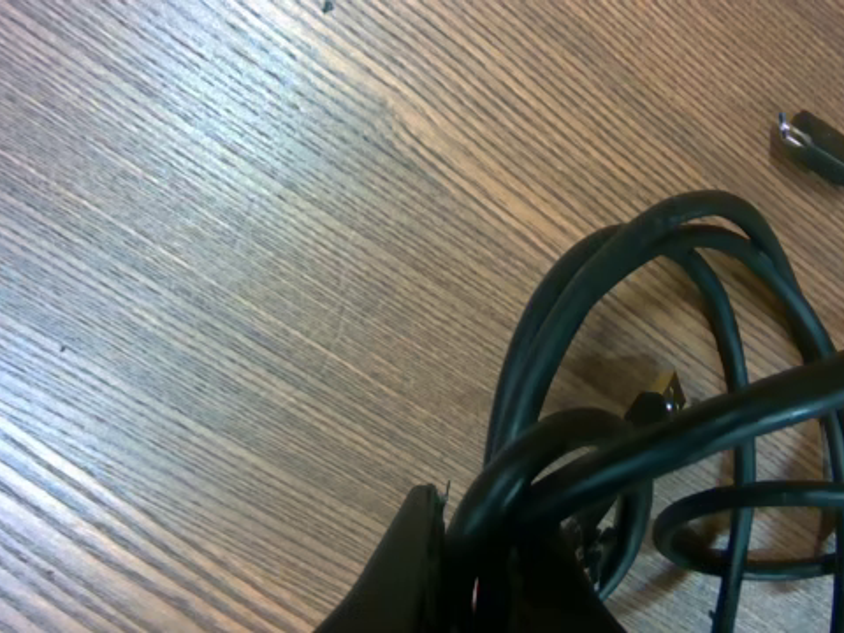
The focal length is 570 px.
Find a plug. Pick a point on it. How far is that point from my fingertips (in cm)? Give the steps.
Where the fingertips would meet: at (471, 520), depth: about 9.5 cm
Plug: at (822, 150), depth: about 16.2 cm
Forward = object depth - fingertip depth = 16.2 - 9.5 = 6.7 cm
Right of the fingertips: about 10.0 cm
Down from the fingertips: about -8.2 cm
Distance = sqrt(forward^2 + right^2 + down^2) = sqrt(6.7^2 + 10.0^2 + (-8.2)^2) = 14.6 cm
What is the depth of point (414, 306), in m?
0.16
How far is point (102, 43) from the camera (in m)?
0.14
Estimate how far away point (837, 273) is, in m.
0.17
